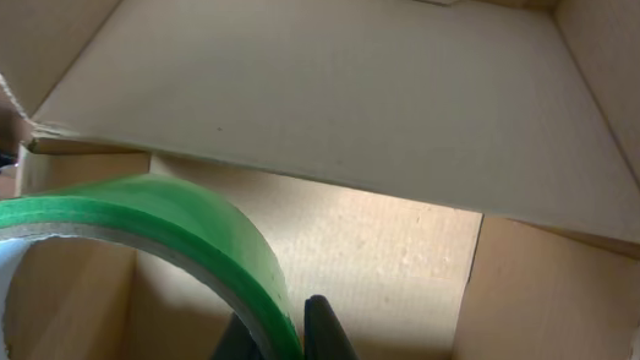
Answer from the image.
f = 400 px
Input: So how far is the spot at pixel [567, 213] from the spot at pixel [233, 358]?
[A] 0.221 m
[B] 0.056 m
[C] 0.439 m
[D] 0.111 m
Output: D
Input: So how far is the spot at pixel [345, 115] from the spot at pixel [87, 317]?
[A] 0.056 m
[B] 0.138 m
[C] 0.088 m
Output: B
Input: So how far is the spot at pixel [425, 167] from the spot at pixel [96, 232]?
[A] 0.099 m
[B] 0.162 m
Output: A
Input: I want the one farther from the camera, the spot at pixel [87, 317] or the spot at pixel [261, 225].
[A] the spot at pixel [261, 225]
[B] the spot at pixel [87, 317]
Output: A
